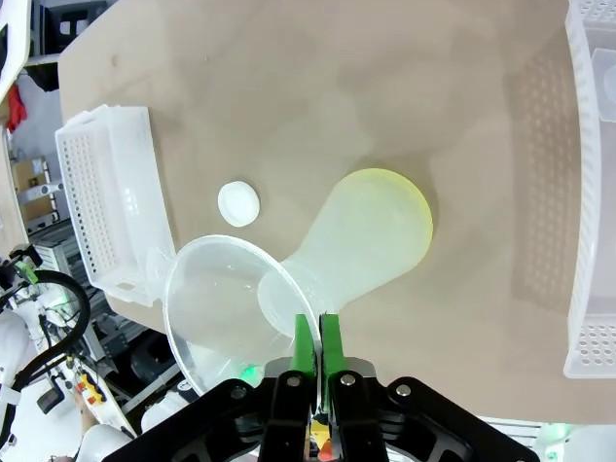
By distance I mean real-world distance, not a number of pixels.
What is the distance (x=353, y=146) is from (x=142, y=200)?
0.303 meters

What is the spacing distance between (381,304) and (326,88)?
229mm

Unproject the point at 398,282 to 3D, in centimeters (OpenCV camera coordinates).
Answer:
(9.2, 5.2, 34.7)

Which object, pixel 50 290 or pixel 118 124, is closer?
pixel 118 124

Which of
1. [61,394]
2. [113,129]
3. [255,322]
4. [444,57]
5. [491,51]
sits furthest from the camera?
[61,394]

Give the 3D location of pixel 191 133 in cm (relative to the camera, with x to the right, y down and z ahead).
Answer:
(-14.9, -12.4, 42.1)

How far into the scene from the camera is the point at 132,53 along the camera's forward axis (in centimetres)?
43.4

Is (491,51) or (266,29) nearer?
(491,51)

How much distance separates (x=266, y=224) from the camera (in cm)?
40.6

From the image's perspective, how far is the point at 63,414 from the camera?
2.991 metres

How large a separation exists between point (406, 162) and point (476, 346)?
202mm

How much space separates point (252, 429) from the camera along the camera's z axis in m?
0.091

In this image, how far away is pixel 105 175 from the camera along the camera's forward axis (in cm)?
55.5

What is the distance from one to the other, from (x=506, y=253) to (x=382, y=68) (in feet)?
0.655

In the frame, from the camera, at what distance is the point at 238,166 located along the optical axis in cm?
40.0

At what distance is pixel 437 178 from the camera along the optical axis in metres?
0.295

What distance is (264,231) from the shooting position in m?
0.412

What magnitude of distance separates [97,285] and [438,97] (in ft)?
1.979

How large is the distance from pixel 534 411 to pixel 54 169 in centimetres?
379.3

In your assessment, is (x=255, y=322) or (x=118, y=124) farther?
(x=118, y=124)

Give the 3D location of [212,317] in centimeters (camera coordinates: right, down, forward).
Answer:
(-5.1, 4.6, 17.8)

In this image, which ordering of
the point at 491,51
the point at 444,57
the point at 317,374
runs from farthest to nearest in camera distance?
the point at 444,57, the point at 491,51, the point at 317,374

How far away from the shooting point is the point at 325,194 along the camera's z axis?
357 mm
